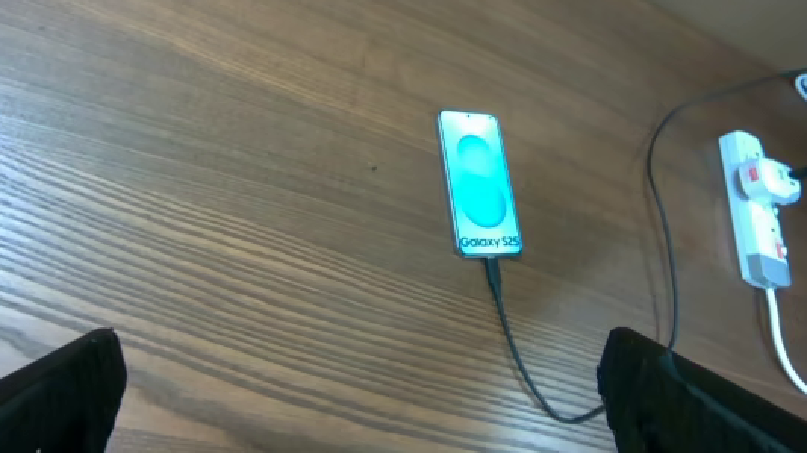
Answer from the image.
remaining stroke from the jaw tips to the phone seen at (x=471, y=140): 0.38 m.
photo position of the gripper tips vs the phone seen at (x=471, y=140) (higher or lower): Lower.
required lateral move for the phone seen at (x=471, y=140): Right.
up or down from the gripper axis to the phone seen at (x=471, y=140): Down.
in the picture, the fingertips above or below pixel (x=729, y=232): Below.
